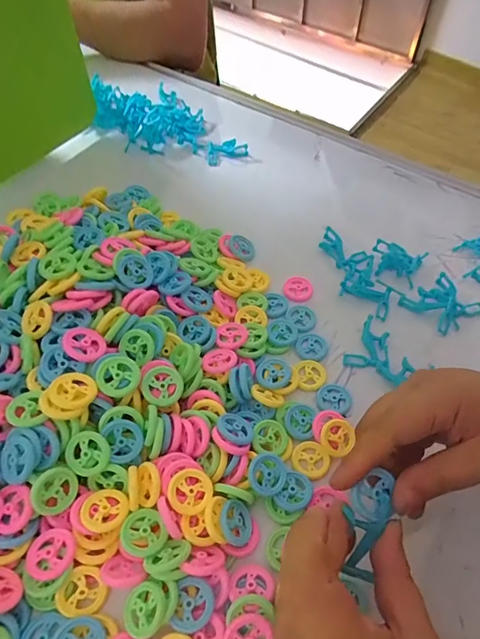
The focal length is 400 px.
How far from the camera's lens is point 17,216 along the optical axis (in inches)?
18.75

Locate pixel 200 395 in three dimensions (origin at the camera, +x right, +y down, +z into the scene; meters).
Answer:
(-0.031, 0.061, 0.312)

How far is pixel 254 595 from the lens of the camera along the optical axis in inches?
8.93

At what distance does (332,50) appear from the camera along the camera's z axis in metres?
2.132

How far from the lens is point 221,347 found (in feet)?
1.128

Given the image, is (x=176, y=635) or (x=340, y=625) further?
(x=176, y=635)

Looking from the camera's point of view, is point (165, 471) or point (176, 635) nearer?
point (176, 635)

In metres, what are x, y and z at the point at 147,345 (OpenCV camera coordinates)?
(-0.070, 0.022, 0.315)

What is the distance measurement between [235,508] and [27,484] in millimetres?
135

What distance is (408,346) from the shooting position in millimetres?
369

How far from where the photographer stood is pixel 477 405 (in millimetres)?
208

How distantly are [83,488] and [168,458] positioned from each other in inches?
2.40

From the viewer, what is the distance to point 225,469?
0.277m

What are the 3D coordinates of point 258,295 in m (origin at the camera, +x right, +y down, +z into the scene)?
(0.019, -0.021, 0.397)

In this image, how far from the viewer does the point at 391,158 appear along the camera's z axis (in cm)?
56.5

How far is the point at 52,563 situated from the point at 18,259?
252mm

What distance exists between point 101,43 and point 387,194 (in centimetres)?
54.9

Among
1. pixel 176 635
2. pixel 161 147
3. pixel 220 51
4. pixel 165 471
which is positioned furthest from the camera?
pixel 220 51

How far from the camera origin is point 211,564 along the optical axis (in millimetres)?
236

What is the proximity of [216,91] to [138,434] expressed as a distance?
585 millimetres

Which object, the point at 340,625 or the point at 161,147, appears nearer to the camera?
the point at 340,625

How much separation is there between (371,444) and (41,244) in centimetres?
32.9

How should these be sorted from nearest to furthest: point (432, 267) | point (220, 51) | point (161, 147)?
point (432, 267), point (161, 147), point (220, 51)
